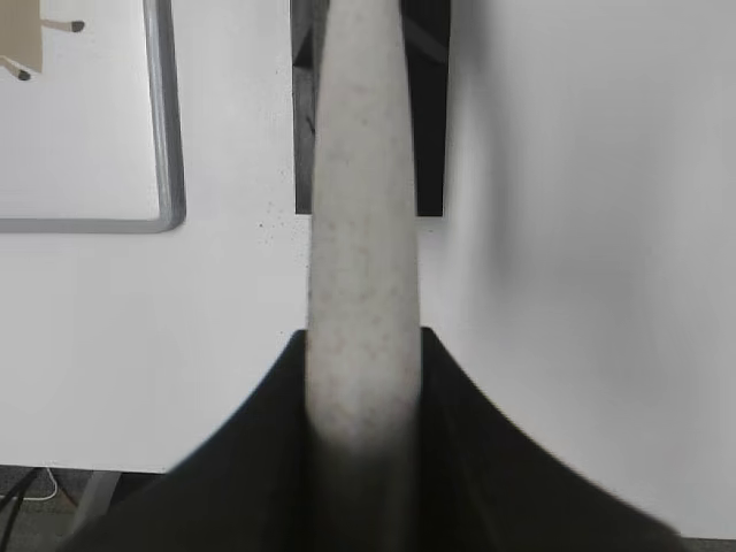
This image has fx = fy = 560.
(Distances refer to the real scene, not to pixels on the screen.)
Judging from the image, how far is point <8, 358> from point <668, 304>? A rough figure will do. About 374 mm
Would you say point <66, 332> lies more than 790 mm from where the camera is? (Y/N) N
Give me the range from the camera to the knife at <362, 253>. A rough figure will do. About 92 mm
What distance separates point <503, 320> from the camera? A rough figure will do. About 310 mm
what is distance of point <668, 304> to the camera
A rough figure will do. About 302 mm
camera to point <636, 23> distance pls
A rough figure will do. About 268 mm
